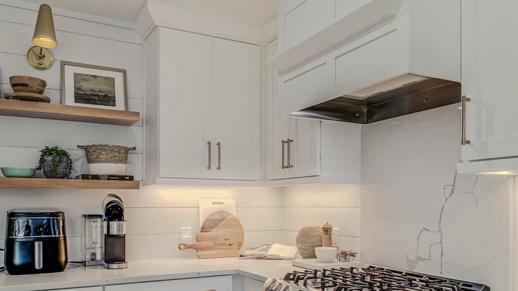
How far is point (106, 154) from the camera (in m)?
2.645
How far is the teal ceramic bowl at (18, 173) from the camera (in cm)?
243.4
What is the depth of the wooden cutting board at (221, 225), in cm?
321.5
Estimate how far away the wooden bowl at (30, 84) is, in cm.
247.7
